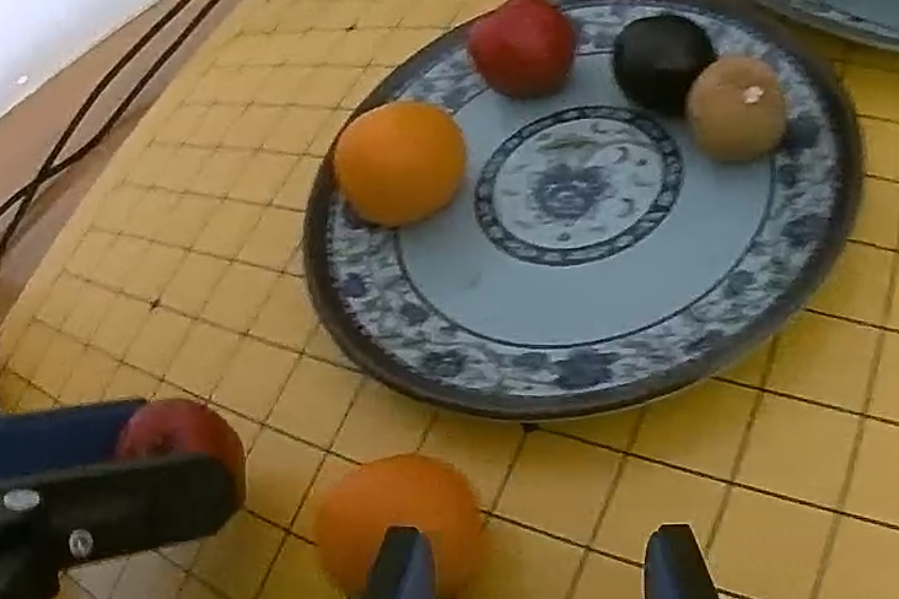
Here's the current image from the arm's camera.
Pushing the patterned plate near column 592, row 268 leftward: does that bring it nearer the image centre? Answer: yes
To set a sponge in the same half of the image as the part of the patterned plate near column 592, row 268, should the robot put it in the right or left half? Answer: right
